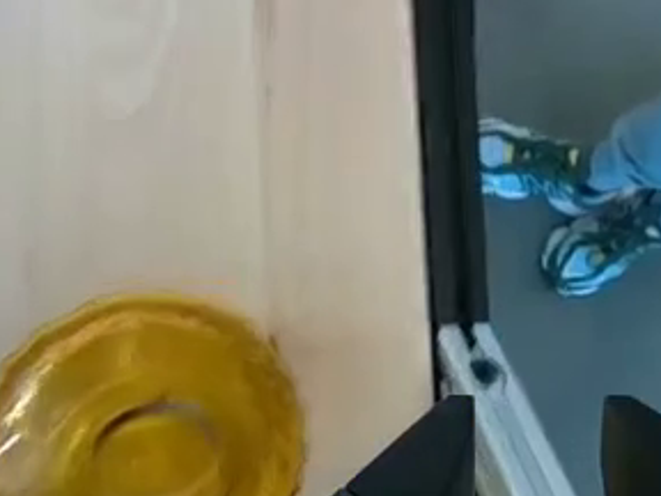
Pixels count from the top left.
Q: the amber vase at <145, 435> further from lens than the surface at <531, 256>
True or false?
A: false
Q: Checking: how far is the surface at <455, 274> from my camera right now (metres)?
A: 0.249 metres
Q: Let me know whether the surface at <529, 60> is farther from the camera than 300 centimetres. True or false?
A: false
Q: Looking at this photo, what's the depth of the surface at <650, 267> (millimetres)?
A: 1273 millimetres
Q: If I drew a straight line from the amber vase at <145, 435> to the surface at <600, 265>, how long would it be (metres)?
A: 1.165 metres
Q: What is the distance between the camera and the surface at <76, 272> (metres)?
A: 0.220 metres
